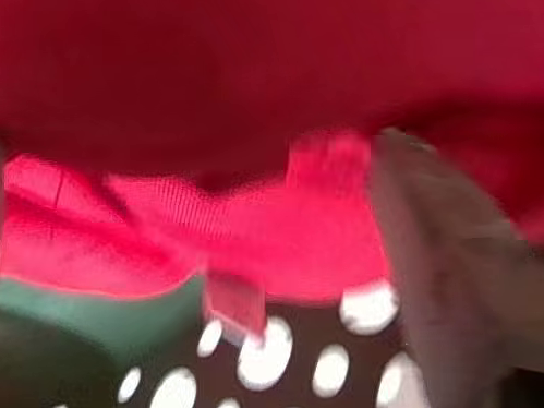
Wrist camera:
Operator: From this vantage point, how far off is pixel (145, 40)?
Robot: 0.147 metres
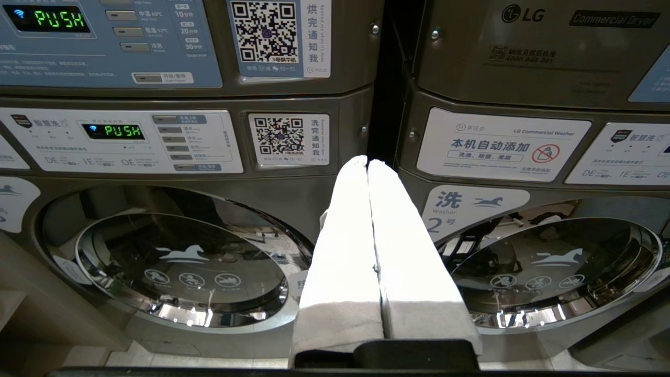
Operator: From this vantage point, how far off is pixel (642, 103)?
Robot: 0.387 metres
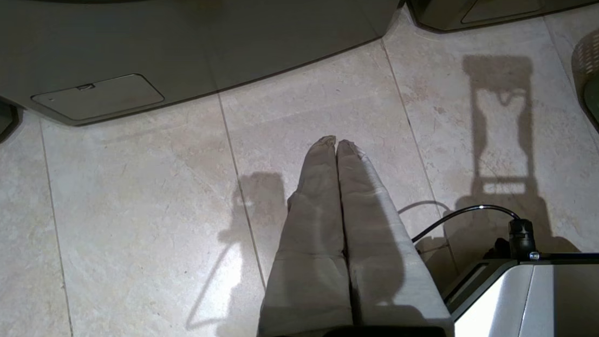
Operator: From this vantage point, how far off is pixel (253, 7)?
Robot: 0.459 metres
